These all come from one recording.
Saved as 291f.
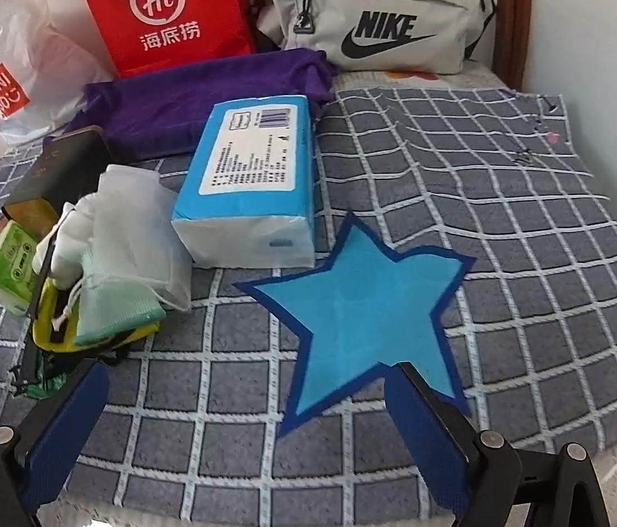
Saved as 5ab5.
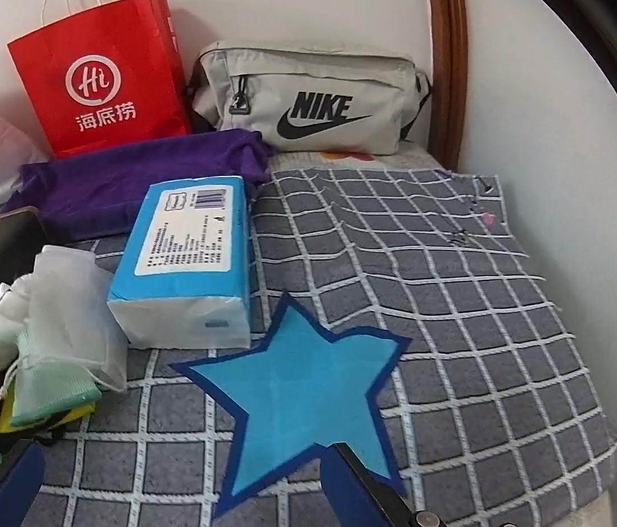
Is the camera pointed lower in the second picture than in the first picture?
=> No.
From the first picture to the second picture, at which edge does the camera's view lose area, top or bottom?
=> Bottom.
